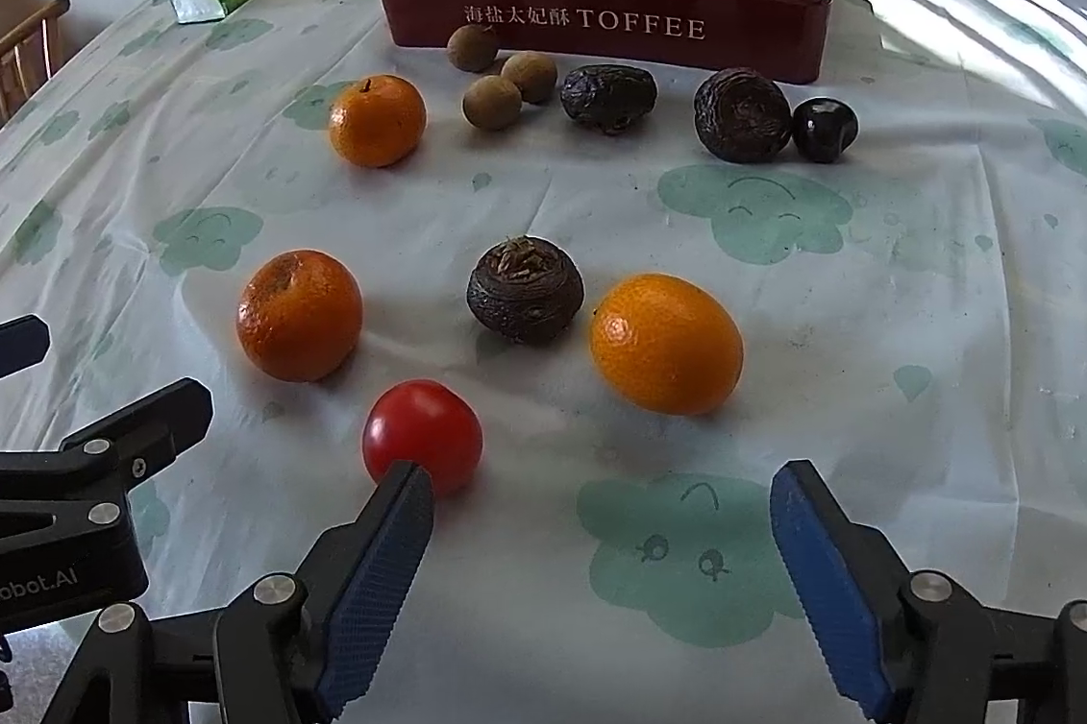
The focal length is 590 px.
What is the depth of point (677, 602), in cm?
13.2
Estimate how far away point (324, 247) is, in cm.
20.8
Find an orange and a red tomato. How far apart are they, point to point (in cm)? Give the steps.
Orange: at (666, 345), depth ≈ 14.1 cm
Red tomato: at (421, 423), depth ≈ 13.8 cm
Offset across the image ≈ 6.3 cm
Depth offset = 14.1 − 13.8 = 0.3 cm
Straight-line distance = √(offset across the image² + depth offset²) = √(6.3² + 0.3²) = 6.3 cm
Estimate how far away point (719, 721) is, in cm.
11.3
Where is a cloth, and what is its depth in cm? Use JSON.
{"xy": [1062, 327], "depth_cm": 16.6}
